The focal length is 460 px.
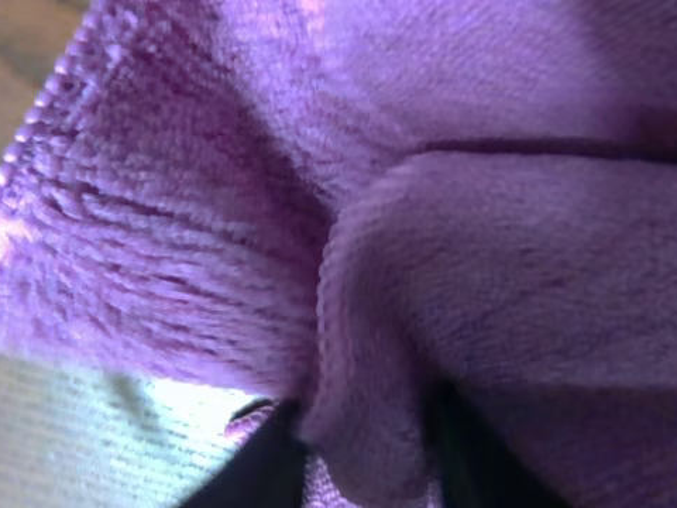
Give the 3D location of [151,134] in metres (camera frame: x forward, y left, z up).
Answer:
(0.087, 0.035, 0.022)

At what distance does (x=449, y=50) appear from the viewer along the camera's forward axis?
0.225 ft

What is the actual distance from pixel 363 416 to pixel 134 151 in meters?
0.064

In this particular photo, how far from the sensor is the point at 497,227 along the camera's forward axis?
7.5 centimetres

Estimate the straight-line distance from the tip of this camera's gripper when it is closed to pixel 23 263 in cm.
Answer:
7.7

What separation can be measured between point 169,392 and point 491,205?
3.13 inches

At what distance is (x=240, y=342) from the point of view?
9.1 cm

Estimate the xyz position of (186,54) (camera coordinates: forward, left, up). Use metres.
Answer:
(0.082, 0.027, 0.035)

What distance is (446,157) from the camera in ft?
0.251

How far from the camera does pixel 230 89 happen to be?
0.082 metres

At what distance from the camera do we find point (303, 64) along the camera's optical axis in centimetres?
7.5

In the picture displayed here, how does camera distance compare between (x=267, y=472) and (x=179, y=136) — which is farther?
(x=179, y=136)

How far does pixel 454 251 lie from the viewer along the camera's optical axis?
78mm

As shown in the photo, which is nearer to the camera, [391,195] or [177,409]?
[391,195]

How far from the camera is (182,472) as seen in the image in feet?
0.357

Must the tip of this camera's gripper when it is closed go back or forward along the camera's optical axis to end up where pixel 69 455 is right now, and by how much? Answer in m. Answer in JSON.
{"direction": "forward", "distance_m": 0.018}

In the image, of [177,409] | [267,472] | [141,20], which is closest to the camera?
[267,472]

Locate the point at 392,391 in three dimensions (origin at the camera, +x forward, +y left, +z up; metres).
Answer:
(0.083, -0.010, -0.025)

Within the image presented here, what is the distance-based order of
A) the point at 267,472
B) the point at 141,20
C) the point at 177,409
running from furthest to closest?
1. the point at 177,409
2. the point at 141,20
3. the point at 267,472

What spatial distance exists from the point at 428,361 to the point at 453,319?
0.033ft

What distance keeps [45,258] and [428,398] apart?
0.265 ft

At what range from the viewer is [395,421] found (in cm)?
8.3

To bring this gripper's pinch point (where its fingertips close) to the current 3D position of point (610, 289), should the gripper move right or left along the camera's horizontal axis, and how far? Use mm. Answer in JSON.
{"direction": "right", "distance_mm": 40}

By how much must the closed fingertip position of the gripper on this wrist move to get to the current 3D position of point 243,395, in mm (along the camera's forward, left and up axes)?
(5, 26, 4)
